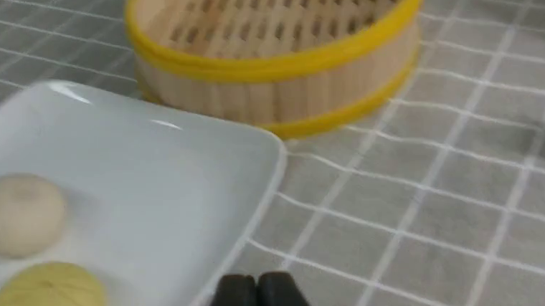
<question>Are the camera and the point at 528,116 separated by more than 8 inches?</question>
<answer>Yes.</answer>
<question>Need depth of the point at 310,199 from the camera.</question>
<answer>About 15.9 inches.</answer>
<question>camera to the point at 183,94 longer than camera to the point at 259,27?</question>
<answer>No.</answer>
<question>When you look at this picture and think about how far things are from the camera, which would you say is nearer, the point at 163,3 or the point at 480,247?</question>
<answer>The point at 480,247.</answer>
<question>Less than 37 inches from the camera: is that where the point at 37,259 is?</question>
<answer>Yes.</answer>
